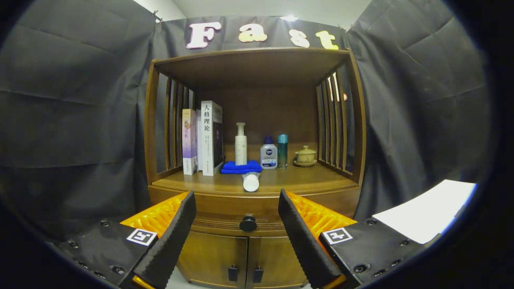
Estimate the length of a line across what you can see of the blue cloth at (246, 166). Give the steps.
Real span: about 12.8 cm
Edges: (221, 168), (260, 166)
Span in the image = sqrt((260 - 221)^2 + (168 - 166)^2) = 39 px
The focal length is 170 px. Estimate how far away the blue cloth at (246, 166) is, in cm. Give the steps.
Distance = focal length * real span / span in the image = 170 * 12.8 / 39 = 55.8 cm
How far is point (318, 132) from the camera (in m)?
0.663
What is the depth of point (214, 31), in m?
1.255
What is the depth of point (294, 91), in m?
0.713
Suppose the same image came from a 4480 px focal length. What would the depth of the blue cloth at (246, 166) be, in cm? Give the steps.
Distance = focal length * real span / span in the image = 4480 * 12.8 / 39 = 1470.4 cm
